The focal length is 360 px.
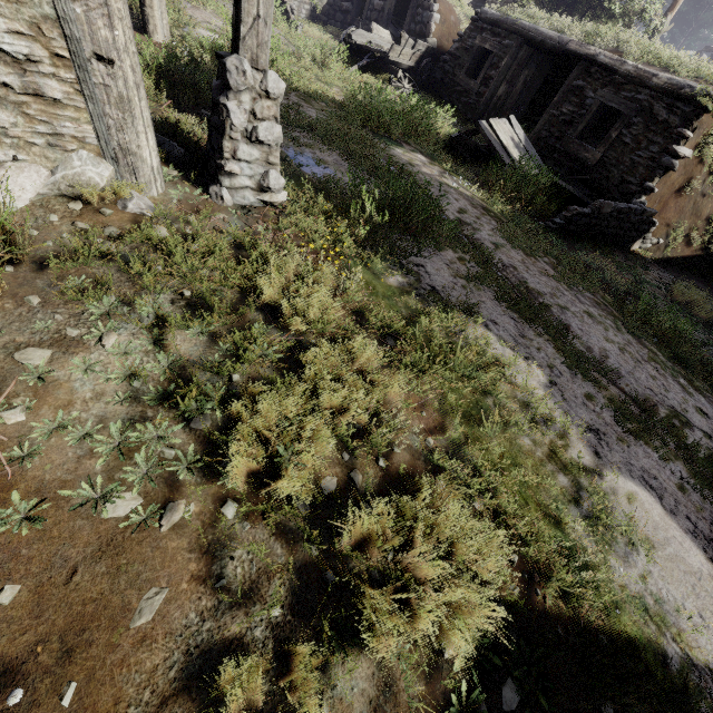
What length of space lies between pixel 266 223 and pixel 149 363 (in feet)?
7.30

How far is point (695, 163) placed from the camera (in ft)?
26.6

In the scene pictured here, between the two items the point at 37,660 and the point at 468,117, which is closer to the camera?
the point at 37,660

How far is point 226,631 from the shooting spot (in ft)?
5.38

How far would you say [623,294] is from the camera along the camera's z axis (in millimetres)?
6312

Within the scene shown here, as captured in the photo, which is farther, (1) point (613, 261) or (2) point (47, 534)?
(1) point (613, 261)

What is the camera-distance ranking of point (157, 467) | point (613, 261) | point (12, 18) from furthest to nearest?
point (613, 261) > point (12, 18) > point (157, 467)

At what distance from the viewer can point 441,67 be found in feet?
42.8

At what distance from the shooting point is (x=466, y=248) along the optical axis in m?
5.12

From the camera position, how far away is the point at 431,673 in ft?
5.89

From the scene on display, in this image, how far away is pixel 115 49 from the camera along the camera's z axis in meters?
2.77

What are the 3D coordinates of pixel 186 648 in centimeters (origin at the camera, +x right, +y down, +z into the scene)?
(-74, 128, 156)

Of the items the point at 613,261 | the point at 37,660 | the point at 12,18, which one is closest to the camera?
the point at 37,660

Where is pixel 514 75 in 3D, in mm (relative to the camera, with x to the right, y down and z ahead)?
(4947, -8828, 11188)

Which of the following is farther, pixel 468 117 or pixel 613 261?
pixel 468 117

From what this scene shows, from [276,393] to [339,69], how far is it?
10956 millimetres

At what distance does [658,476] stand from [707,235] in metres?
9.48

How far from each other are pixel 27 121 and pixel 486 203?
6.56 metres

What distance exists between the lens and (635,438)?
11.3ft

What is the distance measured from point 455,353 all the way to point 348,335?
1.11m

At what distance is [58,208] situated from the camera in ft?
9.93

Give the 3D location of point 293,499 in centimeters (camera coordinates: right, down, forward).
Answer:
(-35, 80, 200)

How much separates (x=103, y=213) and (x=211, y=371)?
1.92 meters
